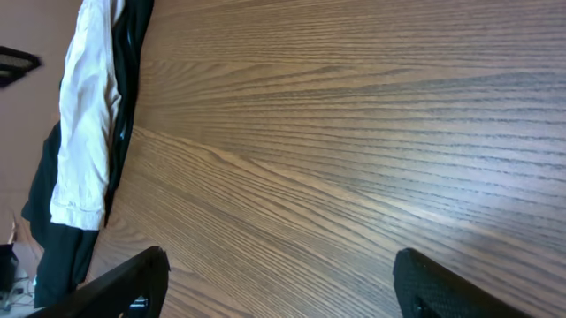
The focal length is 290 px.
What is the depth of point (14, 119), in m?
0.729
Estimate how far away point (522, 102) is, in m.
0.209
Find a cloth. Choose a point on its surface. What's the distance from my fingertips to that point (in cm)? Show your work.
Where the fingertips would meet: at (279, 263), depth ≈ 9.5 cm
Cloth: at (89, 95), depth ≈ 50.6 cm
Forward = object depth − fingertip depth = 50.6 − 9.5 = 41.1 cm
Right of the fingertips ≈ -33.9 cm
Down from the fingertips ≈ -14.5 cm
Total distance = √(forward² + right² + down²) = √(41.1² + (-33.9)² + (-14.5)²) = 55.2 cm
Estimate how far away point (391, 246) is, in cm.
24.4
